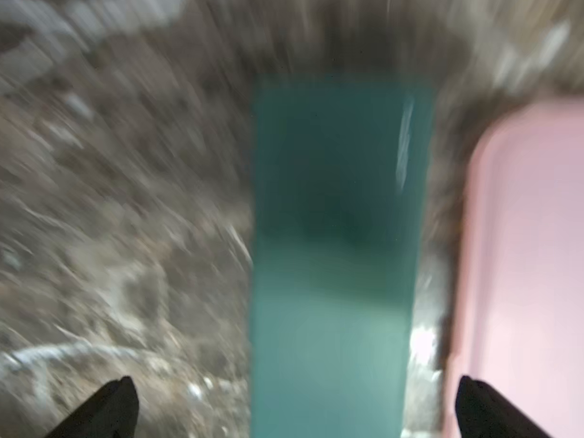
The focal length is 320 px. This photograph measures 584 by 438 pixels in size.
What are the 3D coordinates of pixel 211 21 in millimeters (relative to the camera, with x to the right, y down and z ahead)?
(-38, -88, 153)

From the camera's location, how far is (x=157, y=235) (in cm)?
18.0

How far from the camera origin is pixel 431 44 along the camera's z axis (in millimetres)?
132

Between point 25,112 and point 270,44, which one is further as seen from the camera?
point 25,112

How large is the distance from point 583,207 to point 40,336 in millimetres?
303

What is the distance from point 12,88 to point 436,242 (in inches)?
9.53

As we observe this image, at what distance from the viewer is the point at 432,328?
15.1cm

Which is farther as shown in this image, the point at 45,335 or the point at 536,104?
the point at 45,335

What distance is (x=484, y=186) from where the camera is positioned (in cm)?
13.6

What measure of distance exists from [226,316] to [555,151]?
0.170 meters

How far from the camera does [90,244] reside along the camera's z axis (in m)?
0.191

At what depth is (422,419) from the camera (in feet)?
0.524

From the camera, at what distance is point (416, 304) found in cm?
15.1

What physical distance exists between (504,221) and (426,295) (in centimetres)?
4.6

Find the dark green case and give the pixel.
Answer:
(330, 283)

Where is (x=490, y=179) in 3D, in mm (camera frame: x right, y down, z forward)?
(85, -16, 135)

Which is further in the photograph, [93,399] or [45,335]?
[45,335]

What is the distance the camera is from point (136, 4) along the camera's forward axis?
0.526 ft
